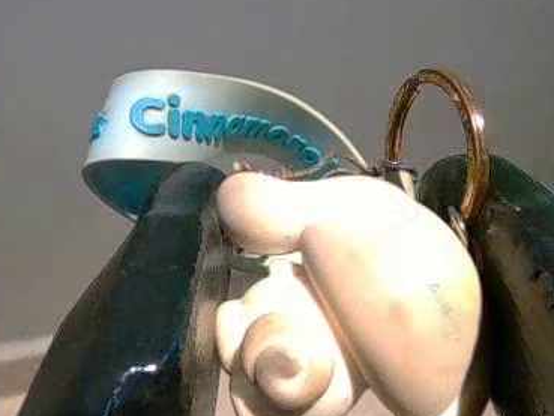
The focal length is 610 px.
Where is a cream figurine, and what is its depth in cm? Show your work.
Pixel: (368, 301)
Edge pixels: (218, 342), (474, 349)
Span in the image = √((474 - 218)² + (349 - 342)²) = 256 px
Physical span ≈ 3.0 cm
Depth = focal length × physical span / span in the image = 610 × 3.0 / 256 = 7.1 cm
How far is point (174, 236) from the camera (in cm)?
7.2
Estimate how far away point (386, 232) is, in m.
0.073
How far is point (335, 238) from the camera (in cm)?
7.4
